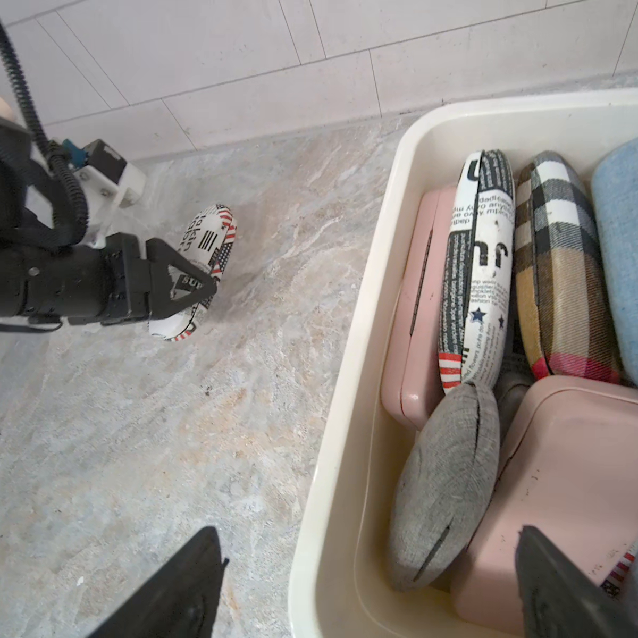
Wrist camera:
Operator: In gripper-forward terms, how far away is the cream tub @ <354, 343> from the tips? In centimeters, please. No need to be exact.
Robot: 12
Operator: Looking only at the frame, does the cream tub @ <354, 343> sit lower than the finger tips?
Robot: no
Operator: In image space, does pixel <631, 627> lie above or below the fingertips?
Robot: below
